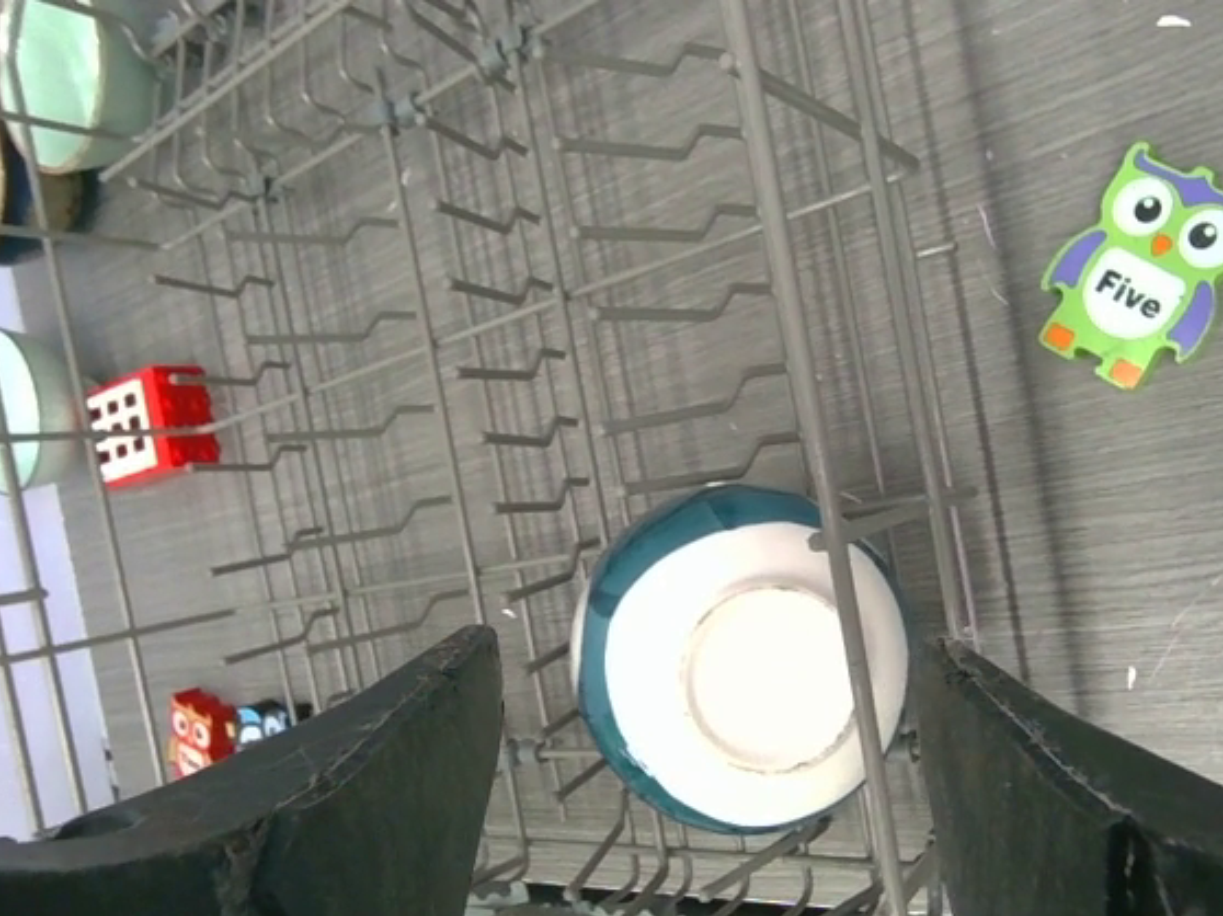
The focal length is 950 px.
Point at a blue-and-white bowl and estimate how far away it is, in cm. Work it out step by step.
Pixel: (706, 656)
Opposite edges: (678, 500), (739, 832)
Size in pixels = √((739 - 678)² + (832 - 500)²) = 338 px
Real size ≈ 10.2 cm
Depth = focal length · real size / size in pixels = 950 · 10.2 / 338 = 28.7 cm
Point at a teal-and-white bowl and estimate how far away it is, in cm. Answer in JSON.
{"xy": [88, 75], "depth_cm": 51.8}
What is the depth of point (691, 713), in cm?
26.9
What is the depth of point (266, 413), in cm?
51.7
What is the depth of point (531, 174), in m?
0.45
